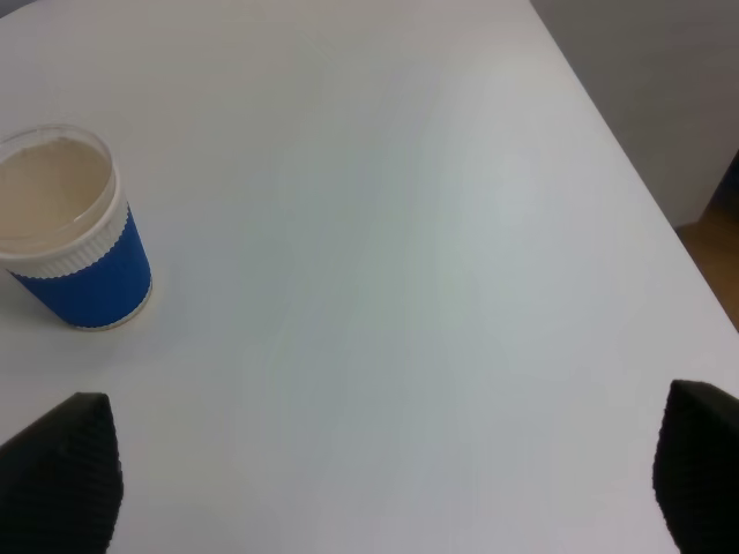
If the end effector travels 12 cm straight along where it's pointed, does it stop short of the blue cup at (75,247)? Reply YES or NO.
YES

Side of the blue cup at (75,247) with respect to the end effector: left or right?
left

